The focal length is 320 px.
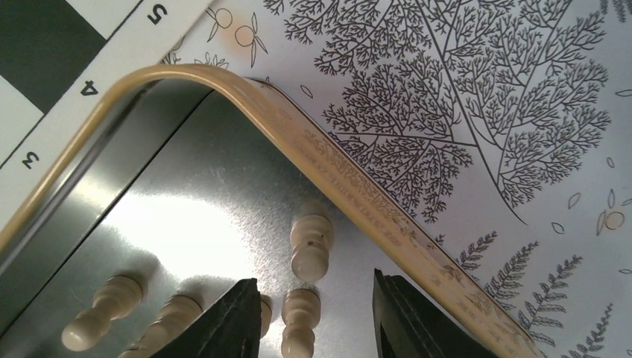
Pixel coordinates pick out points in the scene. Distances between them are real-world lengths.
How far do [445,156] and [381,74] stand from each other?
0.128 ft

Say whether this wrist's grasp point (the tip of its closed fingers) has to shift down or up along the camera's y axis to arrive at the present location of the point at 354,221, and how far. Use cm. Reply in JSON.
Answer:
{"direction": "up", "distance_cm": 2.6}

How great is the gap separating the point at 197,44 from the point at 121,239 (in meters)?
0.081

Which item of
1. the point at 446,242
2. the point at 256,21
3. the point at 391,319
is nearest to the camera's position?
the point at 391,319

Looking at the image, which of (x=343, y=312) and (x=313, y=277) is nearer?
(x=313, y=277)

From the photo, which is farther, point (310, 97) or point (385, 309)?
point (310, 97)

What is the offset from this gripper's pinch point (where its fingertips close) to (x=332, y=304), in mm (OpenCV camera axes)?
(4, 17, 38)

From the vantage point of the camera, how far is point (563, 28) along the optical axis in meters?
0.107

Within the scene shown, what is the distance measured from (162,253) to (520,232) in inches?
5.64

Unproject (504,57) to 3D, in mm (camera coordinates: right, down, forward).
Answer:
(65, -43, 110)

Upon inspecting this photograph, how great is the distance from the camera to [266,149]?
0.116 metres

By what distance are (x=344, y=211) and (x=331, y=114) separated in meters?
0.059

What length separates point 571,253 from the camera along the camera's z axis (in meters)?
0.129

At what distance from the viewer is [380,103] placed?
0.377 ft

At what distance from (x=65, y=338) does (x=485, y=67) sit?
0.170 metres

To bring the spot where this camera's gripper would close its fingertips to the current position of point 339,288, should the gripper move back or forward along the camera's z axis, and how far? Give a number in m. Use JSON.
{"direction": "forward", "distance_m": 0.036}

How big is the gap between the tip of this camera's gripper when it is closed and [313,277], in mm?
6

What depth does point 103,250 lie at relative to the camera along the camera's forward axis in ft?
0.416

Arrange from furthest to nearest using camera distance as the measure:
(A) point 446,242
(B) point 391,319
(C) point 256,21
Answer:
1. (A) point 446,242
2. (C) point 256,21
3. (B) point 391,319

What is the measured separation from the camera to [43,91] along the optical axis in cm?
11.4

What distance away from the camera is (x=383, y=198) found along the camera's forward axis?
0.117m

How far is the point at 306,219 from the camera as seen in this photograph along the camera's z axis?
120mm

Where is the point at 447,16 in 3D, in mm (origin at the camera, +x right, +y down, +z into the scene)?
(44, -56, 107)

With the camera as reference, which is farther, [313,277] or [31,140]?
[31,140]

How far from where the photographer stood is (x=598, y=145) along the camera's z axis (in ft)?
0.386

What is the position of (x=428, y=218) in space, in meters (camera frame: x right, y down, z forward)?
(0.044, 0.014, 0.126)

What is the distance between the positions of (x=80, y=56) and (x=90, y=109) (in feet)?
0.059
